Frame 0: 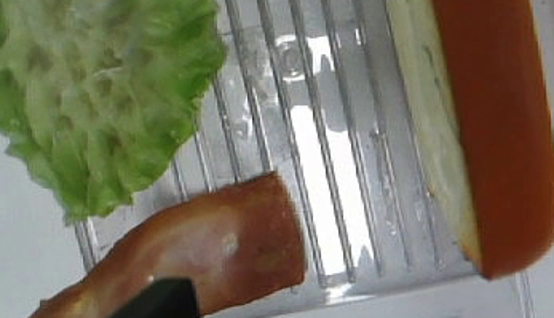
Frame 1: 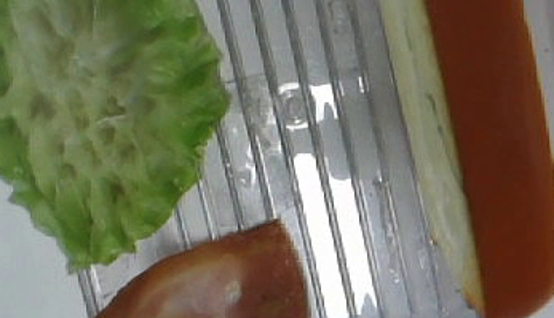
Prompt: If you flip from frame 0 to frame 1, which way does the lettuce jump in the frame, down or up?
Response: down

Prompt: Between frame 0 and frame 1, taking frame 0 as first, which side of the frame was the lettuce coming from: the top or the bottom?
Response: the top

